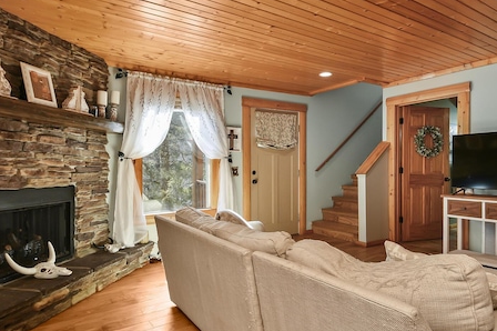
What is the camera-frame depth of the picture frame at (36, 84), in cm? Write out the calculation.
Edge pixels: (20, 62), (57, 107)
True span across the line of sight ≈ 47.3 cm
Span in pixels = sqrt((57 - 20)^2 + (107 - 62)^2) = 58 px
Focal length ≈ 370 px
Depth = focal length * true span / span in pixels = 370 * 47.3 / 58 = 301.7 cm
